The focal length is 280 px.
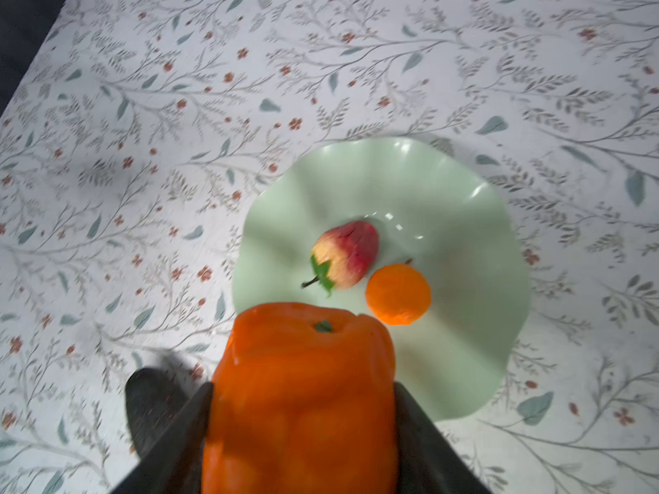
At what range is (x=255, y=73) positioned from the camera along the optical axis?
1.188 ft

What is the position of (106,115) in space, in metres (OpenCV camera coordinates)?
(-0.330, -0.182, 0.375)

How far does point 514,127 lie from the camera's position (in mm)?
307

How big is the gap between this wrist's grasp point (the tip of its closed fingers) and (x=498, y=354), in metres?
0.16

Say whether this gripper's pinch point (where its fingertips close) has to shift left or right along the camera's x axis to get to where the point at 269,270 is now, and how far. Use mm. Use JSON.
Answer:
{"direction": "left", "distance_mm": 47}

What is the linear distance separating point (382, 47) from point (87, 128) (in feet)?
1.41

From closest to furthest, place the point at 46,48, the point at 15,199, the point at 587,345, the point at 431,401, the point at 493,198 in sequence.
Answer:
the point at 431,401 < the point at 493,198 < the point at 587,345 < the point at 15,199 < the point at 46,48

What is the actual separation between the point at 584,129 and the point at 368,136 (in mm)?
210

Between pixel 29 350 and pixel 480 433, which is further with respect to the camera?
pixel 29 350

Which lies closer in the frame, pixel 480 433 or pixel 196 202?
pixel 480 433

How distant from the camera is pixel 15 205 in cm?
35.5

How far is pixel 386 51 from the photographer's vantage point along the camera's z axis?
347mm

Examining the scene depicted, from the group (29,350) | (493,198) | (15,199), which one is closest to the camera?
(493,198)

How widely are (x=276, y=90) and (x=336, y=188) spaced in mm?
175

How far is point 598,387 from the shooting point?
0.809 feet

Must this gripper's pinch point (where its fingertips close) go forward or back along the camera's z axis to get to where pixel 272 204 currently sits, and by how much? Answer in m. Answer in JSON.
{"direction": "forward", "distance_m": 0.161}

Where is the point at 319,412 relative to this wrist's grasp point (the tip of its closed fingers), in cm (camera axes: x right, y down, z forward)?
(0.8, -0.9, -2.3)

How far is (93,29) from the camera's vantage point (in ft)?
1.39

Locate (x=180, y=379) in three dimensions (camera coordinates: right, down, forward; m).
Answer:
(-0.156, 0.129, 0.278)

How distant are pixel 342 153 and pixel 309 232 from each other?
0.08m

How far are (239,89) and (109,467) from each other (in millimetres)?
430

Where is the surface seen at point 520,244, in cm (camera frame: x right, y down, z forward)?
(17.7, -0.3, 27.8)

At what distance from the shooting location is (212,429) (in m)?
0.07

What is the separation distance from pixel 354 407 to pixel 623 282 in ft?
1.01

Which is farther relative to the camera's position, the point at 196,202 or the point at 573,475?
the point at 196,202

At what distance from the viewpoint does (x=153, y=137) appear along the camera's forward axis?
1.166 feet

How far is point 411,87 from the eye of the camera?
331 millimetres
